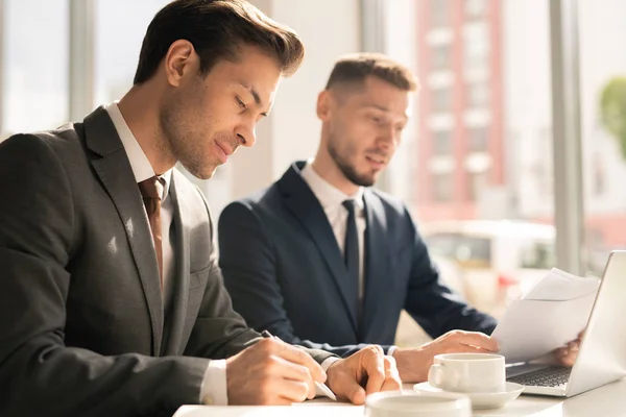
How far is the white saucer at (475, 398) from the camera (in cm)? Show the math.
Opposite edges: (413, 389), (523, 389)
Physical size ≈ 17.8 cm
Size in pixels = 523 - 413 = 110 px
Focal length ≈ 780 px
Distance from the camera = focal length × physical size / size in pixels = 780 × 17.8 / 110 = 126.2 cm
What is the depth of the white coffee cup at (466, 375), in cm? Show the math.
Opposite edges: (428, 374), (505, 373)
Physical size ≈ 12.7 cm
Size in pixels = √((505 - 428)² + (374 - 373)²) = 77 px
Distance from the camera = focal length × physical size / size in pixels = 780 × 12.7 / 77 = 128.6 cm
